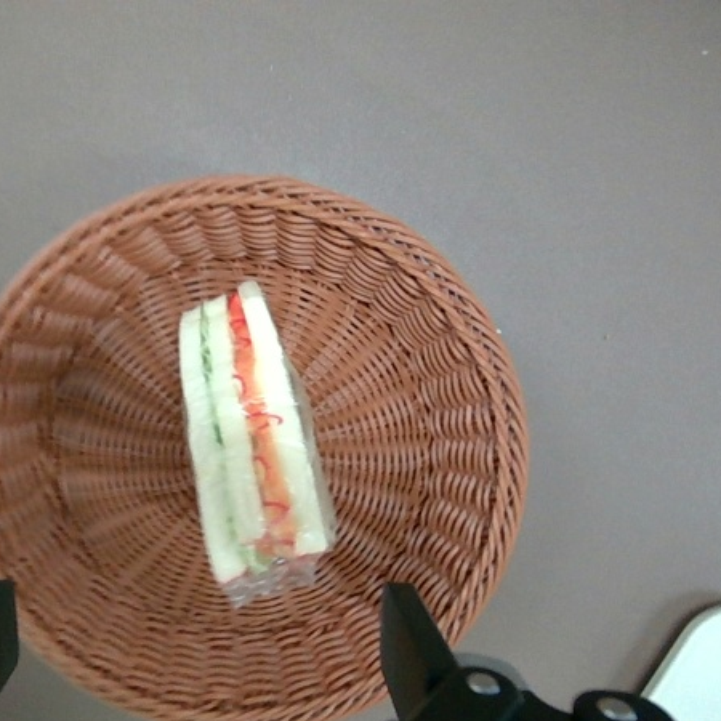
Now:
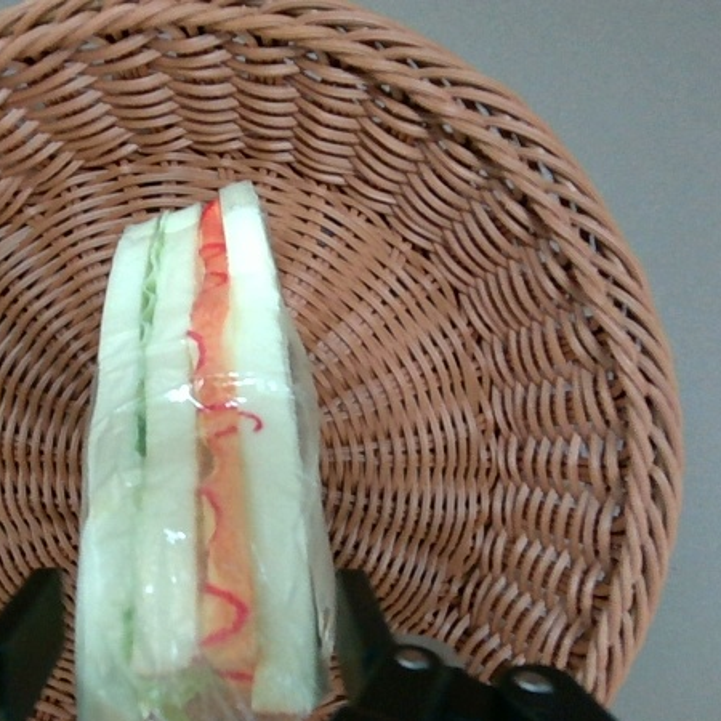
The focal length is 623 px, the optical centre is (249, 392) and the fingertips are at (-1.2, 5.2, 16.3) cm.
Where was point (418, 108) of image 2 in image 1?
[346, 233]
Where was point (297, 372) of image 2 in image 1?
[297, 389]
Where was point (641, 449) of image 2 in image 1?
[499, 410]
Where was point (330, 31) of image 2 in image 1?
[292, 199]
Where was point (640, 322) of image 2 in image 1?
[488, 338]
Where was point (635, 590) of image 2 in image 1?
[510, 492]
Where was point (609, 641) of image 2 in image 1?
[500, 524]
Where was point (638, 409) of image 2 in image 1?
[494, 387]
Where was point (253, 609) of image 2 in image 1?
[290, 508]
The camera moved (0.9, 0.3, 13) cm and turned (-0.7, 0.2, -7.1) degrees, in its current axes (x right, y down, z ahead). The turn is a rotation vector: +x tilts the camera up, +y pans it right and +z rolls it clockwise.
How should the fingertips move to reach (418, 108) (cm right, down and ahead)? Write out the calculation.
Match in image 1: (346, 233)
Lens distortion: small
With the camera's turn undone = (346, 233) rotated by (0.7, -0.2, 7.1) degrees = (363, 238)
Parallax in y = 238 − 108 = 130 px
Pixels from centre = 238 − 392 = -154 px
Depth = (focal length × move down − pixels from centre × move ahead) / parallax = (623 × 0.3 − (-154) × 13) / 130 = (186.9 − (-2002)) / 130 = 2188.9 / 130 = 16.8 cm
Right of the camera = (x − centre x) × depth / focal length = (418 − 249) × 16.8 / 623 = 4.6 cm
Down from the camera = (y − centre y) × depth / focal length = (108 − 392) × 16.8 / 623 = -7.7 cm
Offset = (right, down, depth) − fingertips = (4.6, -7.7, 16.8) − (-1.2, 5.2, 16.3) = (5.8, -12.9, 0.5) cm
If I closed now, would that point be between the fingertips? no
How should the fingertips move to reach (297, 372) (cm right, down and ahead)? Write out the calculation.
Match in image 1: (297, 389)
Lens distortion: small, but there's too little parallax to triangulate reliably
Depth by eye ≈ 15.4 cm
Right of the camera = (x − centre x) × depth / focal length = (297 − 249) × 15.4 / 623 = 1.2 cm
Down from the camera = (y − centre y) × depth / focal length = (372 − 392) × 15.4 / 623 = -0.5 cm
Offset = (right, down, depth) − fingertips = (1.2, -0.5, 15.4) − (-1.2, 5.2, 16.3) = (2.4, -5.7, -0.9) cm
If I closed now, would that point be between the fingertips? no
